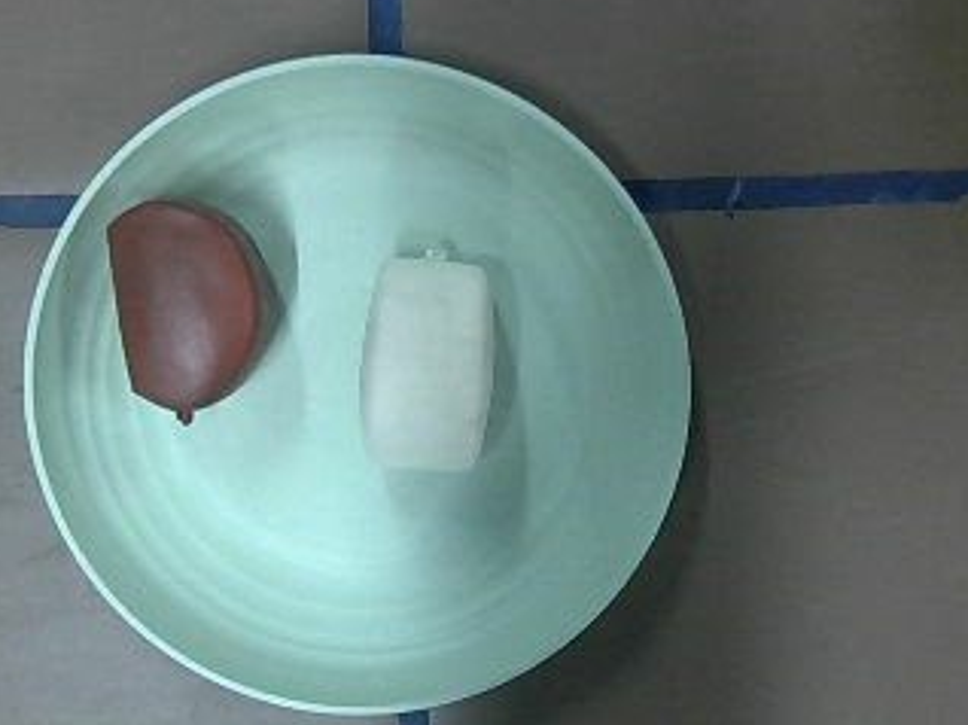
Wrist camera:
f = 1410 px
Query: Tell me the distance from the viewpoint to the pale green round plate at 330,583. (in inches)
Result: Roughly 17.9 in
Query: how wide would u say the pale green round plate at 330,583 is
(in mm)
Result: Roughly 199 mm
